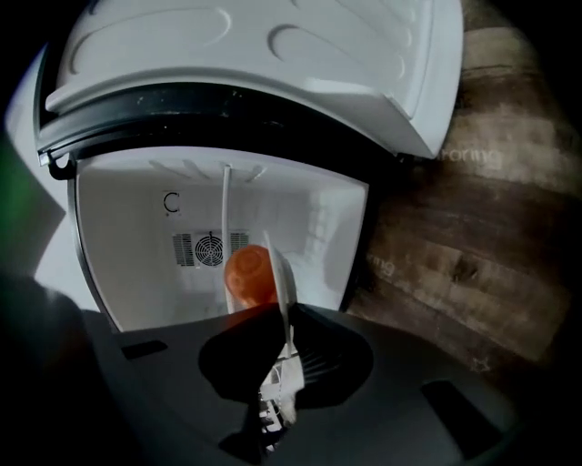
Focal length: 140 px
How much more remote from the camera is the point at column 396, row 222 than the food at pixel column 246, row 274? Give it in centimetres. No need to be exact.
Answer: 10
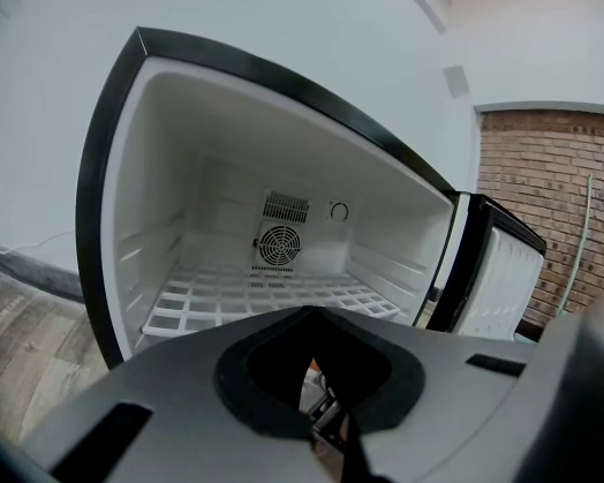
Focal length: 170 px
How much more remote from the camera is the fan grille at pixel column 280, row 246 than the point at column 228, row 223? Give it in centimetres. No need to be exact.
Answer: 5
